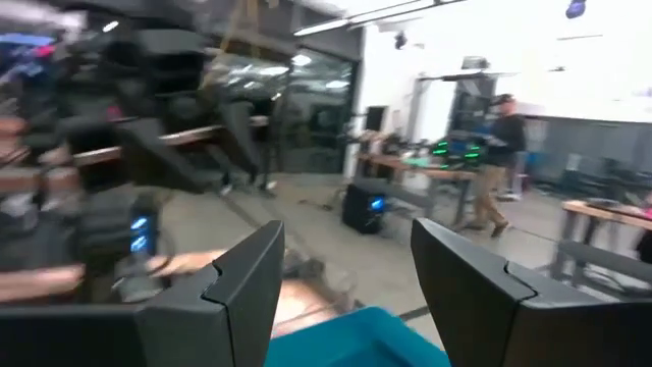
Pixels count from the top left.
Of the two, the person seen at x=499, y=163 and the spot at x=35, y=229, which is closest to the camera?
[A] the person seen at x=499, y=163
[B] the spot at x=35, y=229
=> B
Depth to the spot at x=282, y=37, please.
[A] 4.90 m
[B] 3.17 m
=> A
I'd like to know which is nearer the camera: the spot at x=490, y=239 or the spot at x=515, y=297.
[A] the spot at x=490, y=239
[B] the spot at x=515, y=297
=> B
